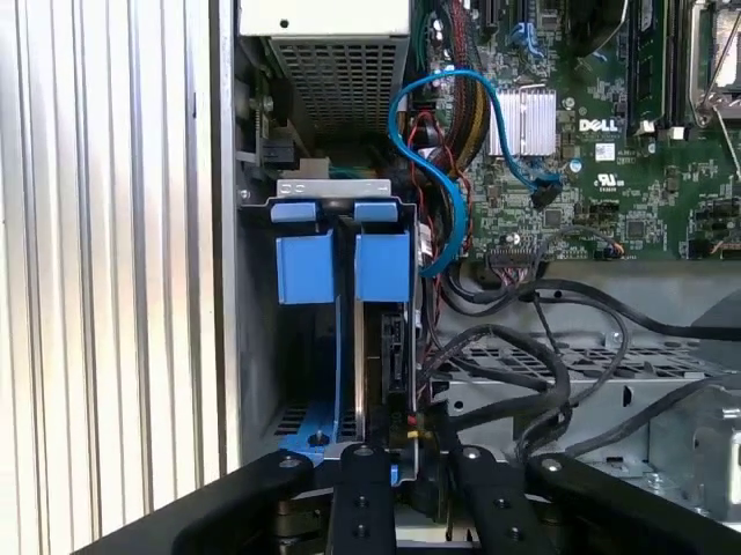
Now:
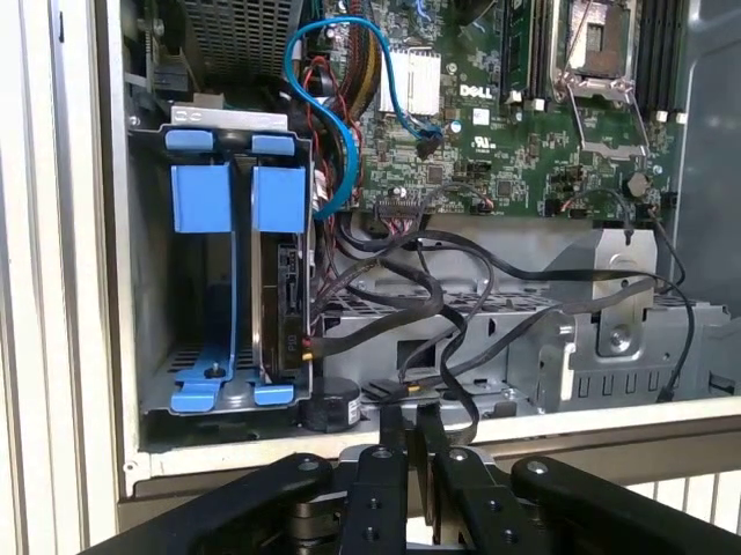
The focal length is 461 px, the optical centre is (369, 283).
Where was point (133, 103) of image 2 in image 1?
[245, 177]
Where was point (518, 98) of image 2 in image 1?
[650, 129]
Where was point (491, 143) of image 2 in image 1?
[618, 181]
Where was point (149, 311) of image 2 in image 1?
[257, 376]
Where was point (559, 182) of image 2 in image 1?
[707, 218]
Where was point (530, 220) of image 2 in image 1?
[671, 263]
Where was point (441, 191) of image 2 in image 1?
[560, 236]
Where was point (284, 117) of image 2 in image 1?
[387, 181]
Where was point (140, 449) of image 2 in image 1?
hidden
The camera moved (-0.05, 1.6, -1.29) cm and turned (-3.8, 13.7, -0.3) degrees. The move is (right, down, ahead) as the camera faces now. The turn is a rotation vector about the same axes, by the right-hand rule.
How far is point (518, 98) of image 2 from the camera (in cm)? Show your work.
In image 1: (650, 129)
Lens distortion: small
Corrected for the turn = (650, 129) rotated by (3.8, -13.7, 0.3) degrees = (521, 114)
Disparity in y = 114 - 98 = 16 px
Pixels from centre = 114 - 283 = -169 px
Depth = (focal length * move down - pixels from centre * move ahead) / disparity = (461 * 1.6 - (-169) * (-1.29)) / 16 = (737.6 - 218.01) / 16 = 519.59 / 16 = 32.5 cm
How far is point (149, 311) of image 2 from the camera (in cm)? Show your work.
In image 1: (257, 376)
Lens distortion: small
Corrected for the turn = (257, 376) rotated by (3.8, -13.7, 0.3) degrees = (132, 351)
Disparity in y = 351 - 311 = 40 px
Pixels from centre = 351 - 283 = 68 px
Depth = (focal length * move down - pixels from centre * move ahead) / disparity = (461 * 1.6 - 68 * (-1.29)) / 40 = (737.6 - (-87.72)) / 40 = 825.32 / 40 = 20.6 cm
